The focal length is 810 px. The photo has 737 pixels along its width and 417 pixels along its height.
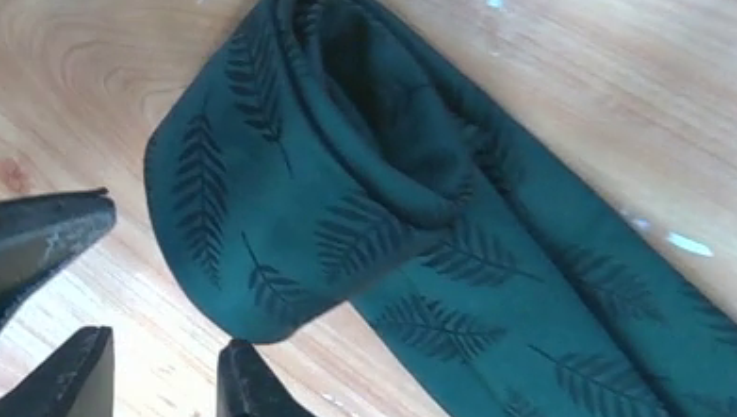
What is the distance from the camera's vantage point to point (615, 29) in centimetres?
19.2

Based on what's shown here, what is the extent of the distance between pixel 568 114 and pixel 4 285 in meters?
0.13

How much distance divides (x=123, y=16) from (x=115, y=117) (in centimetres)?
3.1

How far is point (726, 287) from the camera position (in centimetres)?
20.1

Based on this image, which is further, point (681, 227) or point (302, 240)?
point (681, 227)

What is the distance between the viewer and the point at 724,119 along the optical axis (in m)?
0.19

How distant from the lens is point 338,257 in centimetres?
17.1

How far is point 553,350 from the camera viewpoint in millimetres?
208

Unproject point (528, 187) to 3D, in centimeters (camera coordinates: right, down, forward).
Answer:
(3.6, -0.5, 20.4)

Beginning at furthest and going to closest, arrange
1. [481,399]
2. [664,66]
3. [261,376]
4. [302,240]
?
[481,399], [664,66], [302,240], [261,376]

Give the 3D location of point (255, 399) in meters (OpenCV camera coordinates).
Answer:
(-0.015, 0.025, 0.105)

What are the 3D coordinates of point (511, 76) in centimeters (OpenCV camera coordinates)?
(3.2, -3.0, 20.1)

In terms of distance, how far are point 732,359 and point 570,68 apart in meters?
0.07

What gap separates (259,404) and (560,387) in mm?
124

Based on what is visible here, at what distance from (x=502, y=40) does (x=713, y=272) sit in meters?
0.07

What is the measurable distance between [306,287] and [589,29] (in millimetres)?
85

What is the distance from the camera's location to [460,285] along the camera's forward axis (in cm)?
20.9

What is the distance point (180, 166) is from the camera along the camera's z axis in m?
0.18

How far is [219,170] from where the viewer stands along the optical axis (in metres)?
0.18

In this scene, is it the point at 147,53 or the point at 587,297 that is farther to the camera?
the point at 147,53

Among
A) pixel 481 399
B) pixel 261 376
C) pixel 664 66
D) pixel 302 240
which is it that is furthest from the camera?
pixel 481 399

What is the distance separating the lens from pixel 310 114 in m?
0.16

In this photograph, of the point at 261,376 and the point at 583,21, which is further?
the point at 583,21
